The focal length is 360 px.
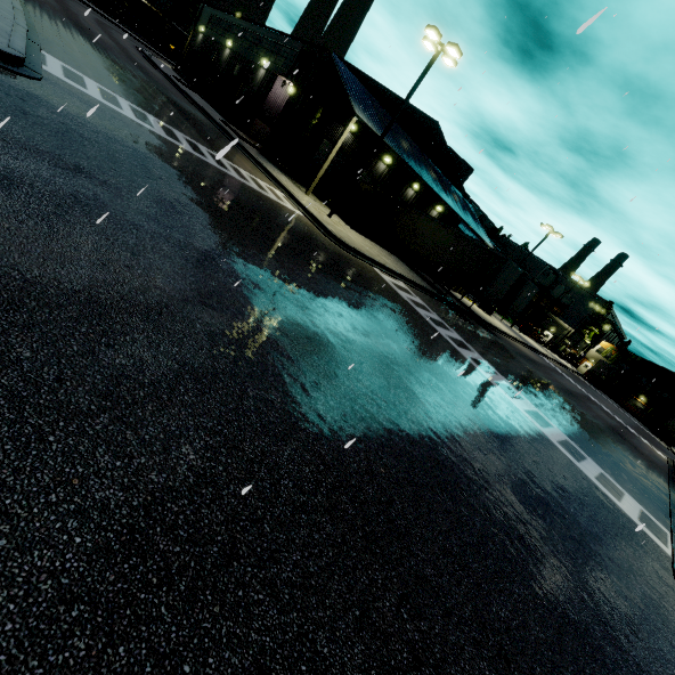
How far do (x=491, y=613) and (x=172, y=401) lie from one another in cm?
405

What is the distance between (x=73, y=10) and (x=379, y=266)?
35006 mm

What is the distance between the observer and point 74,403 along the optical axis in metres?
2.89

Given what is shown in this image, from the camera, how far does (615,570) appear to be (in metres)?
6.95

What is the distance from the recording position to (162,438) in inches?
123

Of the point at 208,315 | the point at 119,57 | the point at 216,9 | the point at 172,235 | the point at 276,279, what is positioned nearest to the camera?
the point at 208,315

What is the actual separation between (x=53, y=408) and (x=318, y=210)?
1994 centimetres

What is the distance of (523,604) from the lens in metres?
4.45

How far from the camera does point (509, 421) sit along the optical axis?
35.5ft

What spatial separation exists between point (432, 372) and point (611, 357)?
82.9 metres

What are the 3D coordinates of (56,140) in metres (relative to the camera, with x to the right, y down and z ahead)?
(-5.31, -3.72, 6.72)

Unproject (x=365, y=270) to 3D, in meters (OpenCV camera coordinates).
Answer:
(1.23, -2.96, 16.17)

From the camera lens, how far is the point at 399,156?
24834 millimetres

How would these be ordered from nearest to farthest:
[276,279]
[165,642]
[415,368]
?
[165,642]
[276,279]
[415,368]

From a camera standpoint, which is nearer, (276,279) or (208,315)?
(208,315)

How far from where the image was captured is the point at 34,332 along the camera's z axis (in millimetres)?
3168

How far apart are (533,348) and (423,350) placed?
119 ft

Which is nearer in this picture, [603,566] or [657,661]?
[657,661]

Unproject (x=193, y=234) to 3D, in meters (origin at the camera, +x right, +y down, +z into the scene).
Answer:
(-2.90, -2.08, 7.24)

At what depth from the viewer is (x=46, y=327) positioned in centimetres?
328

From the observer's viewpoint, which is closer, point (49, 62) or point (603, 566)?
point (603, 566)

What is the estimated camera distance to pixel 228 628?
7.69 ft

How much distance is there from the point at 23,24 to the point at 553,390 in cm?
3012
